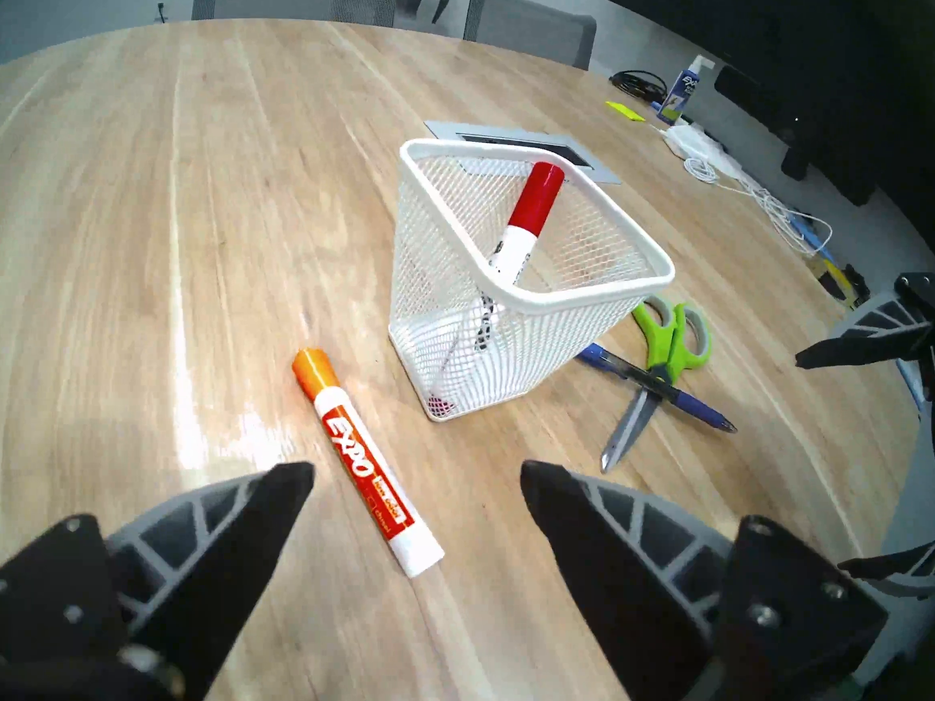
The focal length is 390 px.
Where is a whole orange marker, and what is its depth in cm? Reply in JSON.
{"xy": [365, 466], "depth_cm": 17.0}
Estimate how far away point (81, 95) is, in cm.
33.6
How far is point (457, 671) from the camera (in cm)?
14.5
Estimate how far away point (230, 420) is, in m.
0.184
